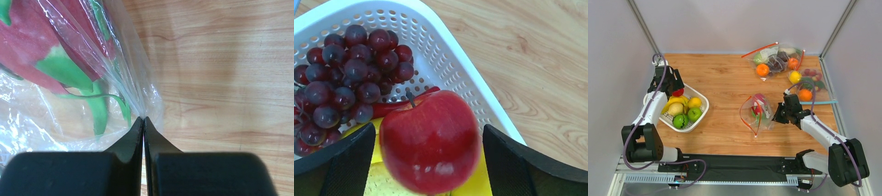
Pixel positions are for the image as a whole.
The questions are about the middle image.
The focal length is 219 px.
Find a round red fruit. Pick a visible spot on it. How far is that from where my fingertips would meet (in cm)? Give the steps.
Where the fingertips would meet: at (428, 130), depth ~ 14.9 cm
Round red fruit: at (429, 141), depth ~ 12.9 cm
Forward = object depth - fingertip depth = 12.9 - 14.9 = -2.0 cm
Right of the fingertips ~ 0.1 cm
Down from the fingertips ~ 0.4 cm
Straight-line distance = sqrt(forward**2 + right**2 + down**2) = sqrt((-2.0)**2 + 0.1**2 + 0.4**2) = 2.0 cm
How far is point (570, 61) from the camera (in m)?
0.302
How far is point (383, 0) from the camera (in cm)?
19.6
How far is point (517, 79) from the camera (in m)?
0.296
